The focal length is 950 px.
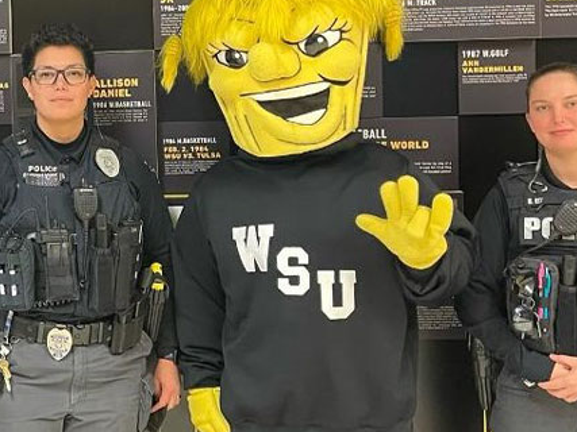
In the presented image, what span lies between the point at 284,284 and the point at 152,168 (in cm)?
77

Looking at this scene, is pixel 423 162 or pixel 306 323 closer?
pixel 306 323

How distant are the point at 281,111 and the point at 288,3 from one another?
0.80 feet

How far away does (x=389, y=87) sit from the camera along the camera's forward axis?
110 inches

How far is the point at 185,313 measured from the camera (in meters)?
2.34

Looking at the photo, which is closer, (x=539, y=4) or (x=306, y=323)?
(x=306, y=323)

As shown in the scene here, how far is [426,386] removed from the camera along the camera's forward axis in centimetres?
283

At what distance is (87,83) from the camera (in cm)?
234

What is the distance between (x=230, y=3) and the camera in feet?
7.41

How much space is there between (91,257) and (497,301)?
40.0 inches

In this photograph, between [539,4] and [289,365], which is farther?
[539,4]

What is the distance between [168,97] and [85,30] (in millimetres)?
311

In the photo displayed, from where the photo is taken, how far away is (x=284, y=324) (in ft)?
7.13

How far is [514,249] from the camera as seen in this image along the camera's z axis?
242 cm

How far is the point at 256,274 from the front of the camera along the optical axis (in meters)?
2.19

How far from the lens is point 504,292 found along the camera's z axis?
2.41 m

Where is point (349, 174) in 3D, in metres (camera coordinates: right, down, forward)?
(0.14, -0.09, 2.23)

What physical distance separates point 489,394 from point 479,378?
0.06 meters

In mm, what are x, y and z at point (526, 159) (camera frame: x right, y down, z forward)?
(677, -158, 2820)

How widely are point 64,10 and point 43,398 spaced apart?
45.5 inches

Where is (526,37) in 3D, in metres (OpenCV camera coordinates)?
(0.66, -0.50, 2.80)
